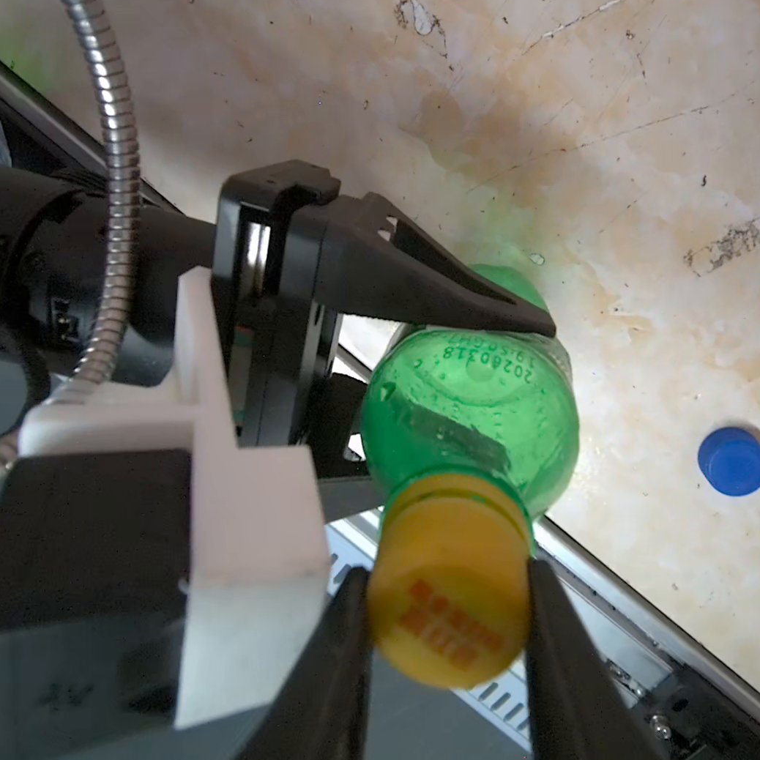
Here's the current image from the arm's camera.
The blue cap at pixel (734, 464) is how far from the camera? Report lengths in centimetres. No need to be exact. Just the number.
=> 26
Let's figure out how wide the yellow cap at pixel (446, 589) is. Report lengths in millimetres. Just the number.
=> 26
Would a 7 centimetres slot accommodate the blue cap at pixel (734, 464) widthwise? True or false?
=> True.
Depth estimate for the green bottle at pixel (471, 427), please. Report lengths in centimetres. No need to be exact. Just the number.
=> 13
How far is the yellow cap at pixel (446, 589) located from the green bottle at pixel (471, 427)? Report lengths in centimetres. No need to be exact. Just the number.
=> 5
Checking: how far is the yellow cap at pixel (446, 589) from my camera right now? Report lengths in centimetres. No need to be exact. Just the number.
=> 8
